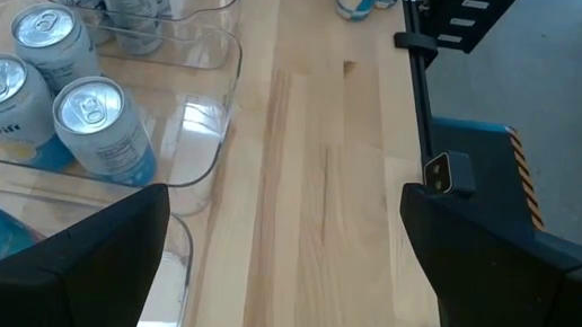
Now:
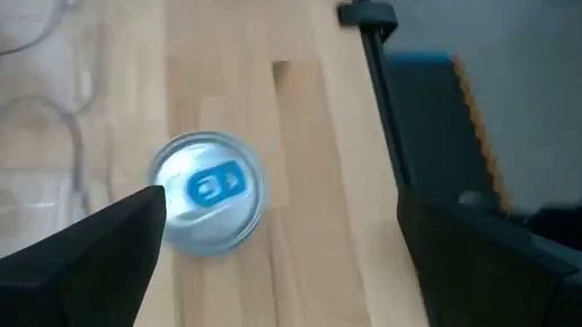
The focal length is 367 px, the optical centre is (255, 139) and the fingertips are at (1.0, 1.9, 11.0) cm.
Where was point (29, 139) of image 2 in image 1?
[185, 78]
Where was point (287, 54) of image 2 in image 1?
[354, 58]
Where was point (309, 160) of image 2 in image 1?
[360, 123]
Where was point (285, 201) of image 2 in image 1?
[341, 142]
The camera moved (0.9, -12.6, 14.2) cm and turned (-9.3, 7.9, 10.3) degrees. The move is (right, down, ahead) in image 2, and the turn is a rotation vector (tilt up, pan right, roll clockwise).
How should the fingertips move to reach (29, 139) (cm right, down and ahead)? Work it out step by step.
Same point in image 1: (185, 78)
Lens distortion: small
Without the rotation = (185, 78) rotated by (9.3, -7.9, -10.3) degrees = (111, 31)
Shift in y = 31 − 139 = -108 px
Pixels from centre = 31 − 139 = -108 px
Depth = (focal length × move down − pixels from centre × move ahead) / shift = (367 × (-12.6) − (-108) × 14.2) / (-108) = (-4624.2 − (-1533.6)) / (-108) = -3090.6 / (-108) = 28.6 cm
Right of the camera ≈ -17.8 cm
Down from the camera ≈ 0.0 cm
From the fingertips = (right, down, depth) − fingertips = (-17.8, 0.0, 28.6) − (1.0, 1.9, 11.0) = (-18.8, -1.9, 17.6) cm
Is that point where the fingertips would close? no
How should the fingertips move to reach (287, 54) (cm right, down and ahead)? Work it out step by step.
Same point in image 1: (354, 58)
Lens distortion: small
Without the rotation = (354, 58) rotated by (9.3, -7.9, -10.3) degrees = (284, -17)
Shift in y = -17 − 54 = -71 px
Pixels from centre = -17 − 139 = -156 px
Depth = (focal length × move down − pixels from centre × move ahead) / shift = (367 × (-12.6) − (-156) × 14.2) / (-71) = (-4624.2 − (-2215.2)) / (-71) = -2409 / (-71) = 33.9 cm
Right of the camera = (x − centre x) × depth / focal length = (287 − 255) × 33.9 / 367 = 3.0 cm
Down from the camera = (y − centre y) × depth / focal length = (54 − 139) × 33.9 / 367 = -7.9 cm
From the fingertips = (right, down, depth) − fingertips = (3.0, -7.9, 33.9) − (1.0, 1.9, 11.0) = (2.0, -9.8, 22.9) cm
Is that point where the fingertips would close? no
